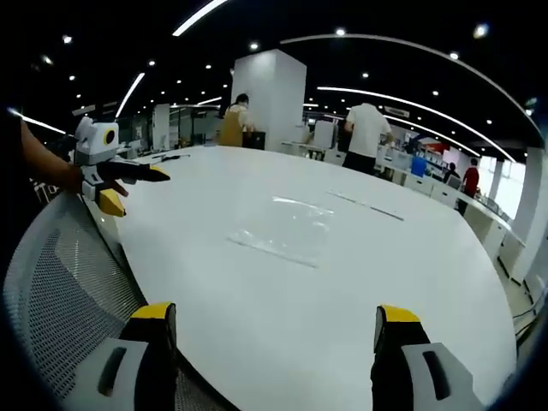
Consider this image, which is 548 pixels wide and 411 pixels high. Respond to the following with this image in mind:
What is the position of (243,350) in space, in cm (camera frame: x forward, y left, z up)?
(14.5, 3.1, -13.5)

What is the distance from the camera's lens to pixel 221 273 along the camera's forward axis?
0.235 meters

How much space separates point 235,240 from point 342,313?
0.203m

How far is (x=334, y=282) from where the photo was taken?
0.234 m

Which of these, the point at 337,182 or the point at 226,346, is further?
the point at 337,182

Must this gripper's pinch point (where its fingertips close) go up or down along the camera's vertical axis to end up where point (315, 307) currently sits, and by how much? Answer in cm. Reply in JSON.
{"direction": "down", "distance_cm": 5.5}

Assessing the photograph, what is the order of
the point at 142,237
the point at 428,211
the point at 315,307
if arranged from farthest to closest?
the point at 428,211 > the point at 142,237 > the point at 315,307

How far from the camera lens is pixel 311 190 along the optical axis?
52.5cm

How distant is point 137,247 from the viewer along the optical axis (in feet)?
0.831

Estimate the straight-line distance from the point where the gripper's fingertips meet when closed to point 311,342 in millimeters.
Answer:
88

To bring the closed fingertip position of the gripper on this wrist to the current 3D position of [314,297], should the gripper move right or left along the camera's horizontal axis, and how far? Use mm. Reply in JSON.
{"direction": "right", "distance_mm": 40}

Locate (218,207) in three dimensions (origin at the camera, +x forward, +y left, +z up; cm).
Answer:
(39.6, 12.5, 2.0)

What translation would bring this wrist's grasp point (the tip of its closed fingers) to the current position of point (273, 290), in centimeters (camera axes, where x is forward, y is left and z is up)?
(9.1, 1.2, -3.9)

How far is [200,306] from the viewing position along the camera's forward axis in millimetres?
185

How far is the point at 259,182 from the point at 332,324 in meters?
0.454

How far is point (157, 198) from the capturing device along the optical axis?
425 mm

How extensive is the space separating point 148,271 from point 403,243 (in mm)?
476

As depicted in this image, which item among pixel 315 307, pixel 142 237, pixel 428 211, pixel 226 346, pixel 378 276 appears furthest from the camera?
pixel 428 211

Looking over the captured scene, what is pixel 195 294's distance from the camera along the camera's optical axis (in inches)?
7.80

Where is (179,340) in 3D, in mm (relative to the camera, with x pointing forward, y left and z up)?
(140, 101, -132)

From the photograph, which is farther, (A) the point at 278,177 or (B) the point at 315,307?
(A) the point at 278,177

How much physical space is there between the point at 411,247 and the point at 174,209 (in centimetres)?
53.7

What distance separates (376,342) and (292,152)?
288.7 cm

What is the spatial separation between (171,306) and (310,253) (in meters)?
0.232

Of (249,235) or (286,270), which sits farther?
(249,235)

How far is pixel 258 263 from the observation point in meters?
0.259

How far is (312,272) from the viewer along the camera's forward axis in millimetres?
249
